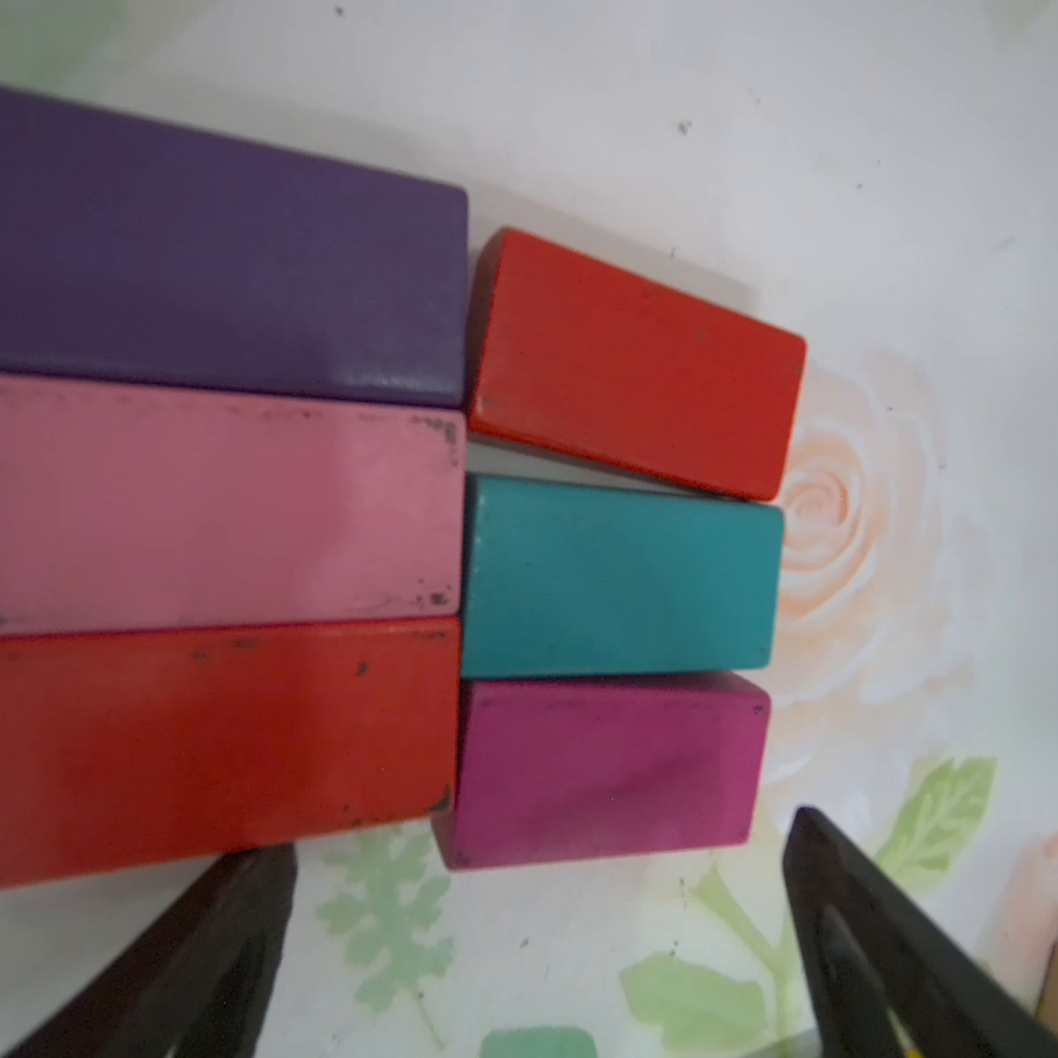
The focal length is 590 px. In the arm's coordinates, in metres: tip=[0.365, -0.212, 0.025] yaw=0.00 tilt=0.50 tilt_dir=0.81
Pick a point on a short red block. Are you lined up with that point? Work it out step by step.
Short red block: at (634, 367)
Going straight down, the gripper lands at: (540, 835)
Error right in the image ≈ 0.018 m
Error up in the image ≈ 0.072 m
Image right, in the arm's axes = (cos(yaw), sin(yaw)) = (cos(0.00), sin(0.00)) = (1.000, 0.000)
Image up, in the arm's axes = (-sin(yaw), cos(yaw)) = (0.000, 1.000)
Move = error right × image right + error up × image up = 0.018 × (1.000, 0.000) + 0.072 × (0.000, 1.000) = (0.018, 0.072) m
New position = tip + move = (0.365, -0.212) + (0.018, 0.072) = (0.383, -0.140) m
Distance to move = √(0.018² + 0.072²) = 0.074 m
Lined up (within 0.02 m)? 0.074 ≥ 0.02, so no
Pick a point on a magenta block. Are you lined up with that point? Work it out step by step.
Magenta block: at (603, 774)
Going straight down, the gripper lands at: (540, 835)
Error right in the image ≈ 0.012 m
Error up in the image ≈ 0.007 m
Image right, in the arm's axes = (cos(yaw), sin(yaw)) = (cos(0.00), sin(0.00)) = (1.000, 0.000)
Image up, in the arm's axes = (-sin(yaw), cos(yaw)) = (0.000, 1.000)
Move = error right × image right + error up × image up = 0.012 × (1.000, 0.000) + 0.007 × (0.000, 1.000) = (0.012, 0.007) m
New position = tip + move = (0.365, -0.212) + (0.012, 0.007) = (0.377, -0.205) m
Distance to move = √(0.012² + 0.007²) = 0.014 m
Lined up (within 0.02 m)? 0.014 < 0.02, so yes
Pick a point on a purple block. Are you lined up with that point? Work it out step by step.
Purple block: at (196, 248)
Going straight down, the gripper lands at: (540, 835)
Error right in the image ≈ -0.044 m
Error up in the image ≈ 0.083 m
Image right, in the arm's axes = (cos(yaw), sin(yaw)) = (cos(0.00), sin(0.00)) = (1.000, 0.000)
Image up, in the arm's axes = (-sin(yaw), cos(yaw)) = (0.000, 1.000)
Move = error right × image right + error up × image up = -0.044 × (1.000, 0.000) + 0.083 × (0.000, 1.000) = (-0.044, 0.083) m
New position = tip + move = (0.365, -0.212) + (-0.044, 0.083) = (0.321, -0.129) m
Distance to move = √((-0.044)² + 0.083²) = 0.094 m
Lined up (within 0.02 m)? 0.094 ≥ 0.02, so no
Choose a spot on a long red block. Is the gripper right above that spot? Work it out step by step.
Long red block: at (196, 741)
Going straight down, the gripper lands at: (540, 835)
Error right in the image ≈ -0.047 m
Error up in the image ≈ 0.025 m
Image right, in the arm's axes = (cos(yaw), sin(yaw)) = (cos(0.00), sin(0.00)) = (1.000, 0.000)
Image up, in the arm's axes = (-sin(yaw), cos(yaw)) = (0.000, 1.000)
Move = error right × image right + error up × image up = -0.047 × (1.000, 0.000) + 0.025 × (0.000, 1.000) = (-0.047, 0.025) m
New position = tip + move = (0.365, -0.212) + (-0.047, 0.025) = (0.318, -0.187) m
Distance to move = √((-0.047)² + 0.025²) = 0.053 m
Lined up (within 0.02 m)? 0.053 ≥ 0.02, so no
